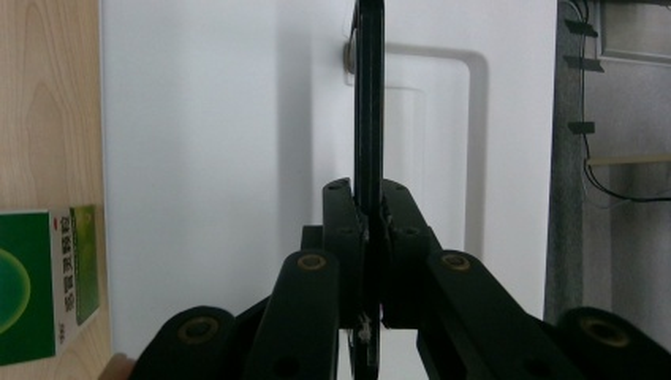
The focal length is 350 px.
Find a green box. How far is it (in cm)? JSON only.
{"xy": [49, 301], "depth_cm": 19.7}
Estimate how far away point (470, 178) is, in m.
0.204
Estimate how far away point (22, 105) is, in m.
0.252
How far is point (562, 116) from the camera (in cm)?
126.8
